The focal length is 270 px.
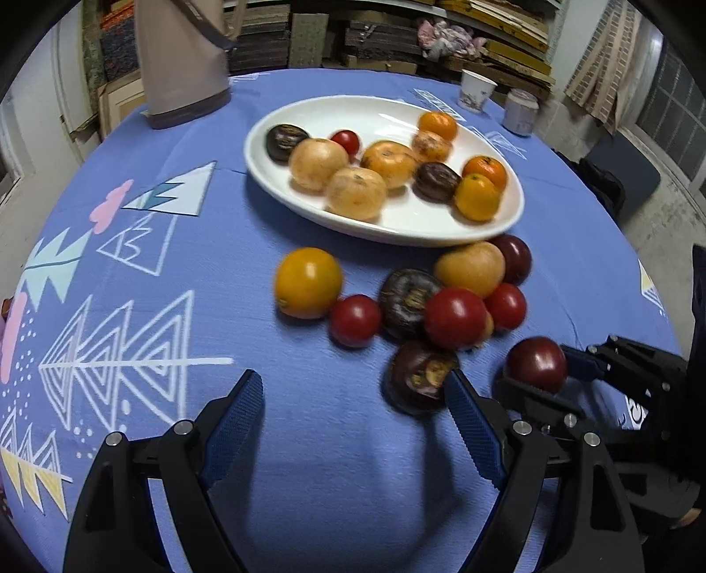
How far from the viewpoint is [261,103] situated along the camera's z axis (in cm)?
33.0

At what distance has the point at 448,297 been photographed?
11.8 centimetres

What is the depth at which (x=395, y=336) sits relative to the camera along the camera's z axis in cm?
14.4

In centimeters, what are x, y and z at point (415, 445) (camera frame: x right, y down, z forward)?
(3.2, 7.5, 12.3)

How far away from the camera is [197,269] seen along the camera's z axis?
16.4 cm

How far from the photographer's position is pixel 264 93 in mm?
358

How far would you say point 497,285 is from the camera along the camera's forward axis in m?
0.149

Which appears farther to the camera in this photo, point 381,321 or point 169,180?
point 169,180

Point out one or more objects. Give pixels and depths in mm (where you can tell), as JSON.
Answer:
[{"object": "tomato", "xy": [455, 318], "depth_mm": 115}, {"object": "small brown fruit", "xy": [488, 327]}, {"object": "beige jug", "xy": [183, 57]}]

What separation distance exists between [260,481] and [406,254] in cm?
16.8

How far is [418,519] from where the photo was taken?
101 mm

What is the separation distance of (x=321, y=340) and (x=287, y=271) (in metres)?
0.043

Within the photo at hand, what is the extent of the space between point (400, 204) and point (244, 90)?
43.7 centimetres

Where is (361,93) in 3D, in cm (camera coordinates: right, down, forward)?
(1.2, -37.1, 38.3)

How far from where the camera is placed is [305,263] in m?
0.133

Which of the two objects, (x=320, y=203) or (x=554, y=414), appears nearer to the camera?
(x=554, y=414)

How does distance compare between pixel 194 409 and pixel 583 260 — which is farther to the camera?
pixel 583 260

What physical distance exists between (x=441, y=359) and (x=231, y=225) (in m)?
0.173
